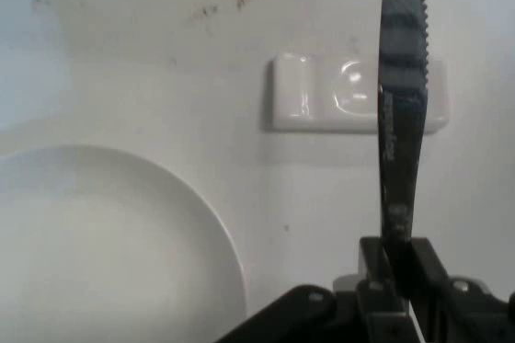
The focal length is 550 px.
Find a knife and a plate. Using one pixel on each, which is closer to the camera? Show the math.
Knife: pixel (403, 96), depth ≈ 16.4 cm
Plate: pixel (101, 271), depth ≈ 31.3 cm
Depths: 16.4 < 31.3
Answer: knife
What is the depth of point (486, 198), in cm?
34.4
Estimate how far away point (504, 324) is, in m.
0.115
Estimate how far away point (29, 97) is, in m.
0.320
